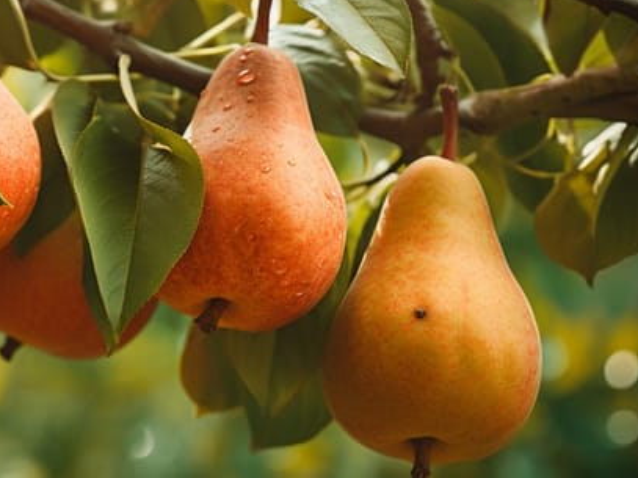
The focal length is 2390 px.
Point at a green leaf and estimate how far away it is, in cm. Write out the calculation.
Position in the image: (134, 204)
Edges: (126, 326), (134, 110)
Size in the image = √((134 - 126)² + (326 - 110)²) = 216 px
Actual size ≈ 6.8 cm
Depth = focal length · actual size / size in the image = 2390 · 6.8 / 216 = 75.2 cm
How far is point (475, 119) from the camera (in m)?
0.891
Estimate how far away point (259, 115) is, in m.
0.781
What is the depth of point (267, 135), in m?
0.773
